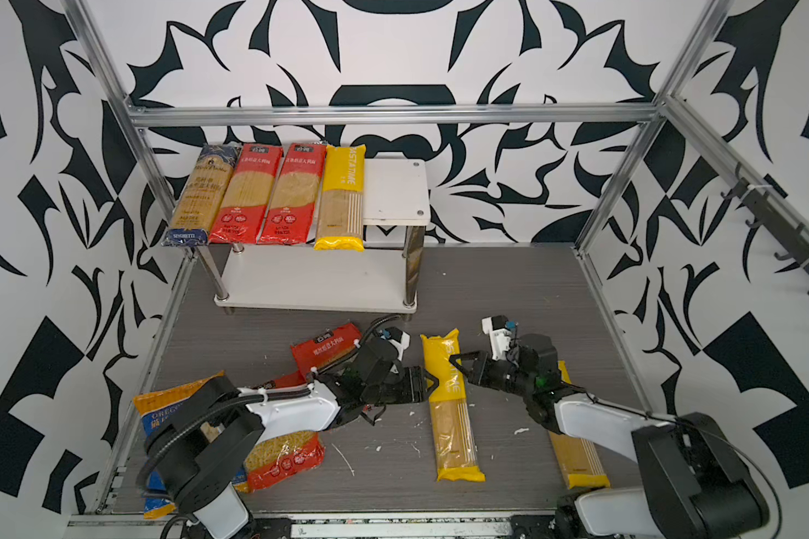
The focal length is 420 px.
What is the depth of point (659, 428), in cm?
47.5
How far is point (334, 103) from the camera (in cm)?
95.3
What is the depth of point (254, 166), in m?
0.878
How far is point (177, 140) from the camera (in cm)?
102.3
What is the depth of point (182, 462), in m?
0.450
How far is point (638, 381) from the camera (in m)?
1.019
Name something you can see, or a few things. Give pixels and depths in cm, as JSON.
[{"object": "blue-ended spaghetti bag", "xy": [199, 200], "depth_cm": 80.1}, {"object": "aluminium frame", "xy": [146, 115], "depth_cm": 94.6}]
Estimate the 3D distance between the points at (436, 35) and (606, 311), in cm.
83.9
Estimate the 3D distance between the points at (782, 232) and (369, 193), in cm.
68.9
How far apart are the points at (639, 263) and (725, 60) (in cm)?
44.7
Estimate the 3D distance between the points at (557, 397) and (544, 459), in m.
0.257
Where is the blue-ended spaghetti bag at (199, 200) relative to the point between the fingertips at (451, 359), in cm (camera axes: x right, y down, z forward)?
-50.5, -32.3, -9.7
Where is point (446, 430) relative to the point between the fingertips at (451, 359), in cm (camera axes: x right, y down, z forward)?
-1.9, 13.9, -4.4
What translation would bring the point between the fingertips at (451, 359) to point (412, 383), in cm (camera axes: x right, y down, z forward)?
-9.9, 2.1, -13.2
